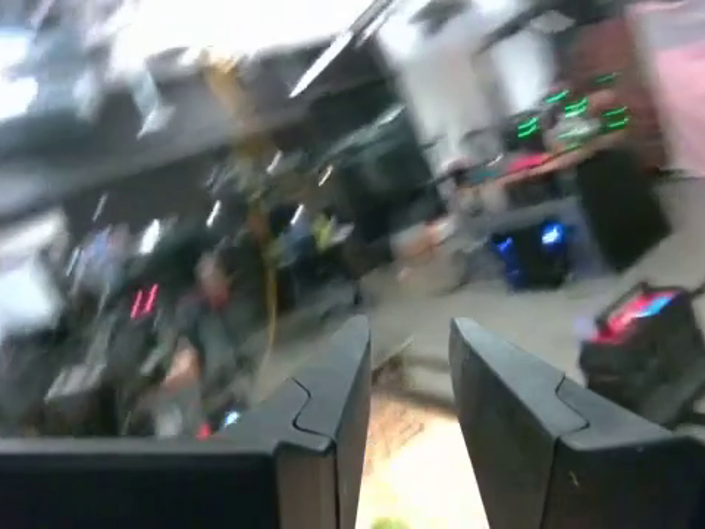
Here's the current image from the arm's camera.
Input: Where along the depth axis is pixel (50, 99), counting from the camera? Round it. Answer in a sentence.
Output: From the viewpoint of this photo, pixel (50, 99) is 300 cm away.
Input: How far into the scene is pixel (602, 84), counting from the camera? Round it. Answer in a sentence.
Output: Pixel (602, 84) has a depth from the camera of 341 cm.
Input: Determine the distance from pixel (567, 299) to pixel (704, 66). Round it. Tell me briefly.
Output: Straight-line distance, pixel (567, 299) to pixel (704, 66): 214 cm.
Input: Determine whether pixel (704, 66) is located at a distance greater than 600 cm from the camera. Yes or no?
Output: no
